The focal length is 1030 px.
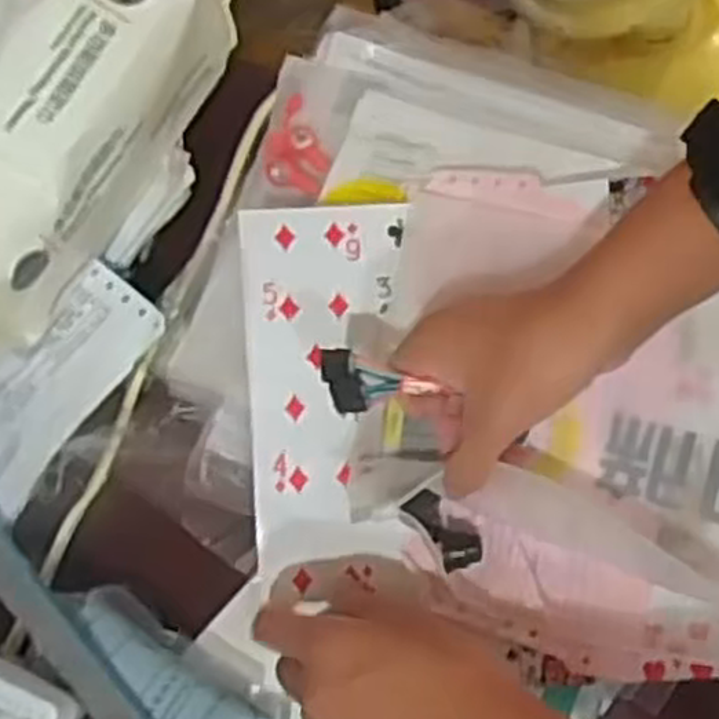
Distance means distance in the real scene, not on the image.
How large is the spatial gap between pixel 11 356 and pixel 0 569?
0.379ft

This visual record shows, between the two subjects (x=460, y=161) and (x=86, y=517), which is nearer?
(x=460, y=161)

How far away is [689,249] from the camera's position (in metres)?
0.385

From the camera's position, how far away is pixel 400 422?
523mm

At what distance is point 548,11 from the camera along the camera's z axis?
1.192 m

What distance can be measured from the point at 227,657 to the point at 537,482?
0.212m

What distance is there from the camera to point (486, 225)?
0.508 metres

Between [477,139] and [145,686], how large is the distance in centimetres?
33.1

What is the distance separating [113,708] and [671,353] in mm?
331

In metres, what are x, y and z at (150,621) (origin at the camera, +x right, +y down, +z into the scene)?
(-0.108, 0.141, 0.577)

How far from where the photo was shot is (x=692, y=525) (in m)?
0.470

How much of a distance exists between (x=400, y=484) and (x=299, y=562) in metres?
0.076

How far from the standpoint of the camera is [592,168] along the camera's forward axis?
518mm

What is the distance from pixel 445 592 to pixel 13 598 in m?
0.233

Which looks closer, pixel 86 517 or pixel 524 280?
pixel 524 280

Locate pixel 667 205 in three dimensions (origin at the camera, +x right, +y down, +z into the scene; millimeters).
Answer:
(119, -59, 383)

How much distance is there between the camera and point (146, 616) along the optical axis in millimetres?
579

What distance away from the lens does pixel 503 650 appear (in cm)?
48.8

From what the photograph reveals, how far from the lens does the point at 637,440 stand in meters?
0.478

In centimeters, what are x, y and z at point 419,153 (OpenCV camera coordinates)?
(3.4, -10.9, 54.8)
